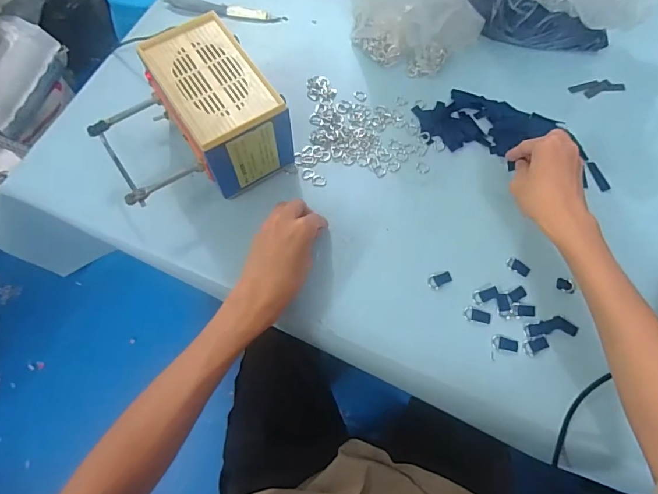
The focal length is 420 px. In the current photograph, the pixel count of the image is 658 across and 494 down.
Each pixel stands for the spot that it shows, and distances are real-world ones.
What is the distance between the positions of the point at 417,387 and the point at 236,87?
0.419 meters

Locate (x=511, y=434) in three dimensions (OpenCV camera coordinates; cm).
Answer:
(21.0, 21.5, 48.5)

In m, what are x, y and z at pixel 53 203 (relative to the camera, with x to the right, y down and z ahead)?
(-0.367, -0.058, 0.564)

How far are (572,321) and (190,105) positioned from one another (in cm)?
51.6

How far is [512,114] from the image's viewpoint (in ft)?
2.051

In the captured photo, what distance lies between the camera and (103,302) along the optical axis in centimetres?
132.7

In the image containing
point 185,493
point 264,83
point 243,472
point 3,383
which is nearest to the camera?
point 264,83

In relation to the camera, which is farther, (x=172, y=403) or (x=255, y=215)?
(x=255, y=215)

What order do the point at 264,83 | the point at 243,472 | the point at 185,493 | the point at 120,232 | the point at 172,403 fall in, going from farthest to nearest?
the point at 185,493 → the point at 243,472 → the point at 120,232 → the point at 264,83 → the point at 172,403

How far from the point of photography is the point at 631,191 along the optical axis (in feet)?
1.880

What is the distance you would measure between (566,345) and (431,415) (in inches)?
9.07

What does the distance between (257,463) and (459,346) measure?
0.348 meters

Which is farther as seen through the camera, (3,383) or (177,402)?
(3,383)

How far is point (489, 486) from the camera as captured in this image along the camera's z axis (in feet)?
1.891

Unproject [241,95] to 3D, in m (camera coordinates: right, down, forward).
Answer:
(-0.102, -0.178, 0.493)

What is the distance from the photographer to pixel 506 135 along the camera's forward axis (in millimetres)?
605

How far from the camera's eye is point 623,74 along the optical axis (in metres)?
0.650

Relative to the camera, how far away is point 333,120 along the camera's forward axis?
0.621m

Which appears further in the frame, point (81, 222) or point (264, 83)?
point (81, 222)

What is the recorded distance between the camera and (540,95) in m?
0.635

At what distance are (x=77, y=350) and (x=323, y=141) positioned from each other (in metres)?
1.111

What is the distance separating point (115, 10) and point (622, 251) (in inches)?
52.68

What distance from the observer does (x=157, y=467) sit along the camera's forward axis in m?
0.409
